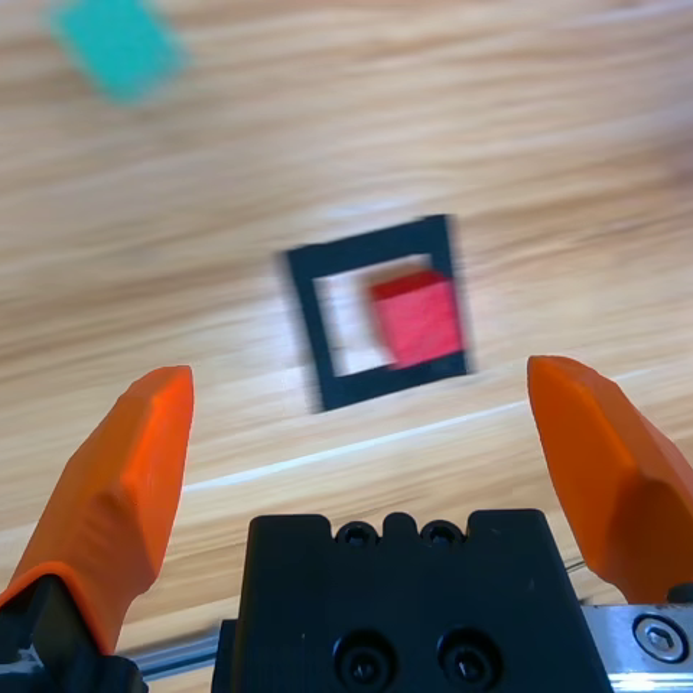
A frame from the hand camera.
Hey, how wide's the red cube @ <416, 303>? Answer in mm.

42

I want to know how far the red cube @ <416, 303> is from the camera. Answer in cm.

29.9

